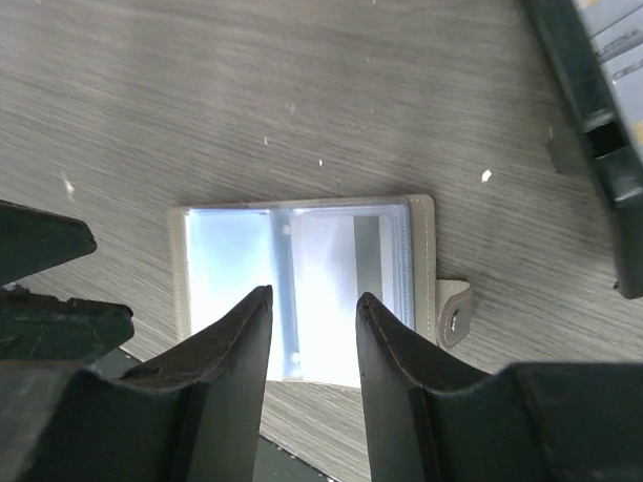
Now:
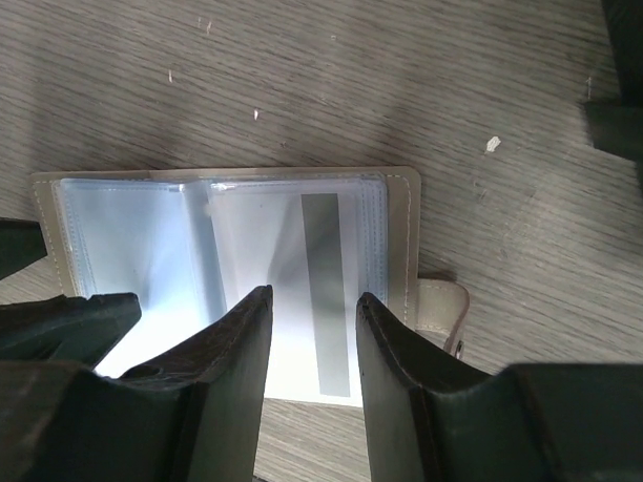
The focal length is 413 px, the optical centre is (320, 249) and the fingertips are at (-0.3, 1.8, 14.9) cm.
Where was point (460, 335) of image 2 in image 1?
[471, 328]
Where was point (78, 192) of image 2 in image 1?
[197, 219]
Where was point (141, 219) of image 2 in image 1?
[237, 237]
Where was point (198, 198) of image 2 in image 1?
[278, 222]
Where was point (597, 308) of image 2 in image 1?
[584, 302]
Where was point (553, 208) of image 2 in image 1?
[536, 221]
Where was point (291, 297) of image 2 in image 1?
[343, 299]
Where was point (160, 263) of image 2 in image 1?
[247, 270]
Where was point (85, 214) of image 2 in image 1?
[200, 235]
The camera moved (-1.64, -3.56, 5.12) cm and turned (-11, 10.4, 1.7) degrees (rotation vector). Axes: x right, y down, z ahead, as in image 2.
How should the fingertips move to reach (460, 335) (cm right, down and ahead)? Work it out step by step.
In image 1: (471, 328)
Lens distortion: small
With the camera's turn undone = (471, 328) rotated by (11, -10.4, -1.7) degrees = (390, 243)
Parallax in y = 243 − 335 = -92 px
Pixels from centre = 243 − 249 = -6 px
Depth = (focal length × move down − pixels from centre × move ahead) ÷ parallax = (413 × (-3.56) − (-6) × 5.12) ÷ (-92) = (-1470.28 − (-30.72)) ÷ (-92) = -1439.56 ÷ (-92) = 15.6 cm
Right of the camera = (x − centre x) × depth ÷ focal length = (460 − 320) × 15.6 ÷ 413 = 5.3 cm
Down from the camera = (y − centre y) × depth ÷ focal length = (335 − 249) × 15.6 ÷ 413 = 3.2 cm
From the fingertips = (right, down, depth) − fingertips = (5.3, 3.2, 15.6) − (-0.3, 1.8, 14.9) = (5.6, 1.4, 0.7) cm
If I closed now, would that point be between the fingertips? no
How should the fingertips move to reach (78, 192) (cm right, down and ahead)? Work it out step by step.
In image 1: (197, 219)
Lens distortion: small
With the camera's turn undone = (197, 219) rotated by (11, -10.4, -1.7) degrees = (101, 137)
Parallax in y = 137 − 192 = -55 px
Pixels from centre = 137 − 249 = -112 px
Depth = (focal length × move down − pixels from centre × move ahead) ÷ parallax = (413 × (-3.56) − (-112) × 5.12) ÷ (-55) = (-1470.28 − (-573.44)) ÷ (-55) = -896.84 ÷ (-55) = 16.3 cm
Right of the camera ≈ -9.7 cm
Down from the camera ≈ -2.3 cm
From the fingertips = (right, down, depth) − fingertips = (-9.7, -2.3, 16.3) − (-0.3, 1.8, 14.9) = (-9.4, -4.1, 1.4) cm
If I closed now, would that point be between the fingertips? no
